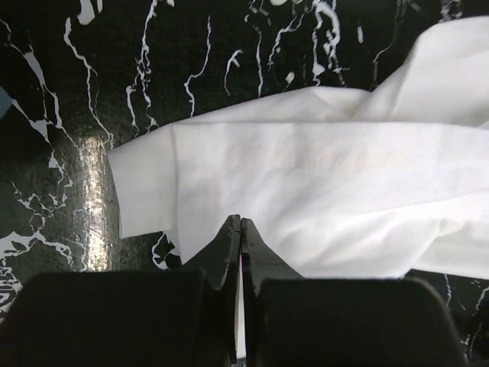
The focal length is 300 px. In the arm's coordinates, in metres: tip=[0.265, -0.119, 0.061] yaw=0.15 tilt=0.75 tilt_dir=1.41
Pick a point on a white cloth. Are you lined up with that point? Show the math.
White cloth: at (361, 183)
Spot straight below the gripper: (225, 207)
Error right in the image ≈ 0.081 m
Error up in the image ≈ 0.016 m
Image right, in the arm's axes = (cos(yaw), sin(yaw)) = (cos(0.15), sin(0.15)) = (0.989, 0.149)
Image up, in the arm's axes = (-sin(yaw), cos(yaw)) = (-0.149, 0.989)
Move = error right · image right + error up · image up = 0.081 · (0.989, 0.149) + 0.016 · (-0.149, 0.989) = (0.078, 0.028) m
Goal = tip + move = (0.265, -0.119) + (0.078, 0.028) = (0.343, -0.091) m
Length of the move = √(0.078² + 0.028²) = 0.083 m
Lined up (within 0.02 m)? 0.083 ≥ 0.02, so no
